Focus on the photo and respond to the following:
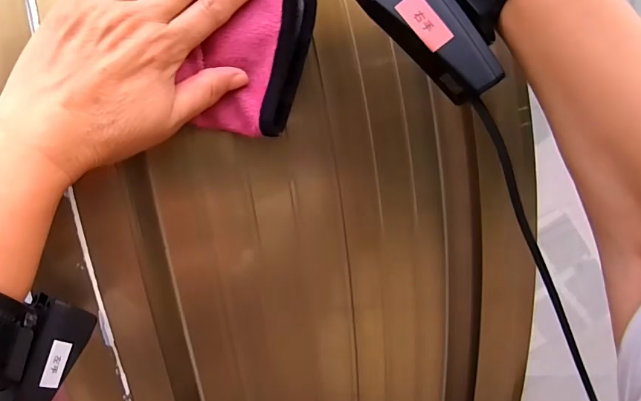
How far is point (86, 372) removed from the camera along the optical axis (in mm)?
232

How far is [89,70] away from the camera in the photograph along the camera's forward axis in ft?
0.598

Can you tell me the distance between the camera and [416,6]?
0.571 feet

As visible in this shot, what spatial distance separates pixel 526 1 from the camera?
0.505 feet

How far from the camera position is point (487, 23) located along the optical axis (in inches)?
7.06

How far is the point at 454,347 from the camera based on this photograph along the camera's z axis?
1.171 feet

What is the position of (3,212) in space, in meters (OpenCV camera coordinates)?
(-0.120, 0.004, 0.145)

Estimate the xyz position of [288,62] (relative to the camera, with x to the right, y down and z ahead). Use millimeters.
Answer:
(-16, -79, 253)

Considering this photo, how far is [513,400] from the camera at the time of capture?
1.243 feet

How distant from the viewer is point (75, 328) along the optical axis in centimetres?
18.6

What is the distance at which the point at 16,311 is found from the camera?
14.5cm

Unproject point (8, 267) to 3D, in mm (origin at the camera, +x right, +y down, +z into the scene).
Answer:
(-117, 26, 143)
